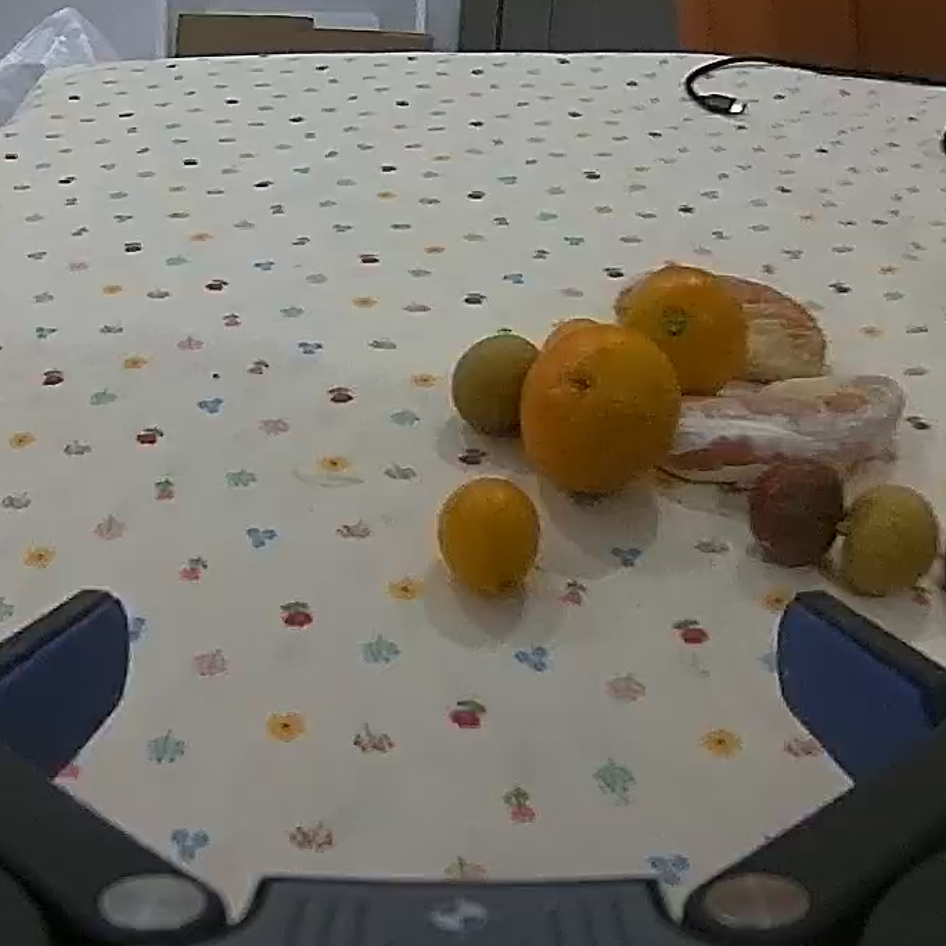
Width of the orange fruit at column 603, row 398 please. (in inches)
Close to 1.6 in.
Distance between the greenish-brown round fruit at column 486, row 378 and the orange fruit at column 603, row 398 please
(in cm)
About 4.1 cm.
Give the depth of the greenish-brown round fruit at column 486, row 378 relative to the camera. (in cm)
Roughly 28.3 cm.
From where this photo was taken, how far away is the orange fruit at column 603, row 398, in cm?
Somewhere near 25.2 cm.
